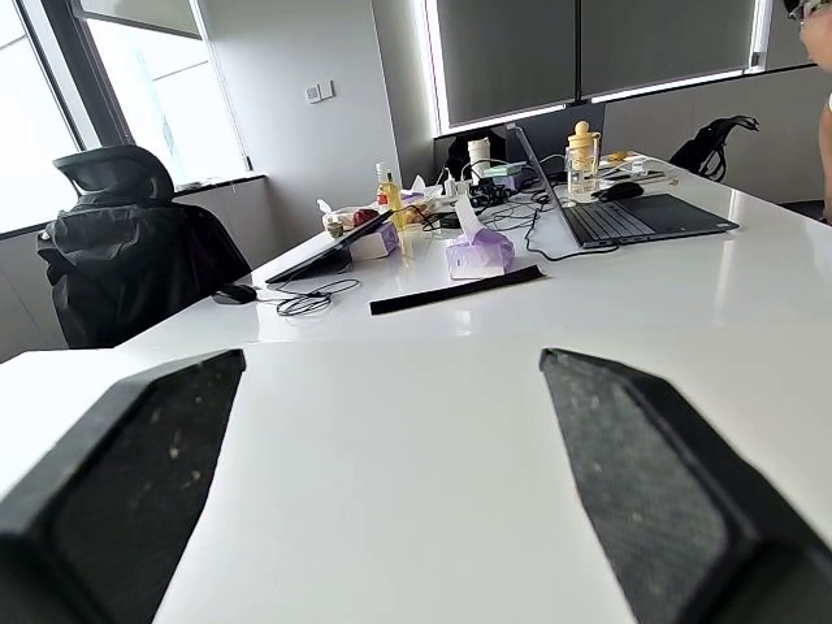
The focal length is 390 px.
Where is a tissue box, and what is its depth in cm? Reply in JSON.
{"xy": [377, 246], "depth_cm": 94.0}
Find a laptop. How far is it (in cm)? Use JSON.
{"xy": [648, 217], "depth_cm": 79.2}
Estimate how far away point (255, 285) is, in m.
0.935
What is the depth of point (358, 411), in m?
0.406
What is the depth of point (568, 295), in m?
0.559
